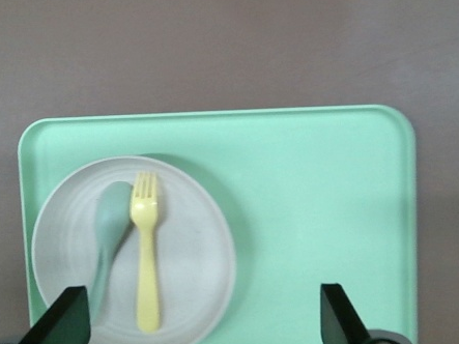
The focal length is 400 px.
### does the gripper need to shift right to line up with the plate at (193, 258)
No.

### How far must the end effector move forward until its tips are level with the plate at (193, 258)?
That'd be 21.5 cm.

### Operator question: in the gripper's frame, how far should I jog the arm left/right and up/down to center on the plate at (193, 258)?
You'd move 2.4 cm left and 7.4 cm down.

